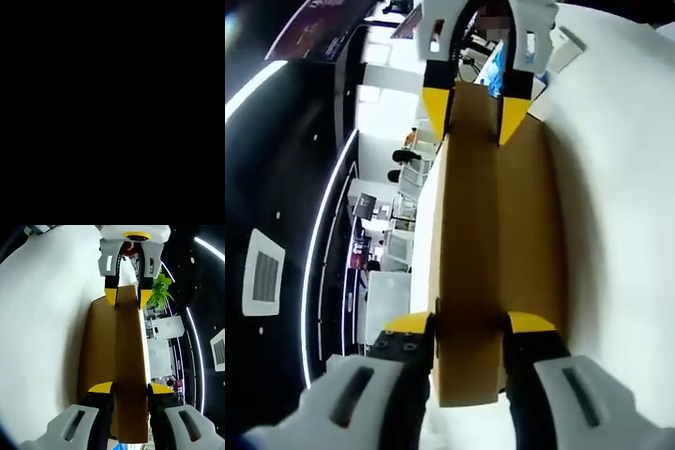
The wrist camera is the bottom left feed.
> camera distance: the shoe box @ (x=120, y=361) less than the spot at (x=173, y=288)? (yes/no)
Yes
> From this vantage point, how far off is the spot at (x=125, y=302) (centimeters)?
17.2cm
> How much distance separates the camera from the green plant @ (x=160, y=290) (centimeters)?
61.4cm
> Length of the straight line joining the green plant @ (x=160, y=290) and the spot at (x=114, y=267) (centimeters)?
64.1cm
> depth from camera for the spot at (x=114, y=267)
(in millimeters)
129mm
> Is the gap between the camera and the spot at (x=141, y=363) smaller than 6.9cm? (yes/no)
No
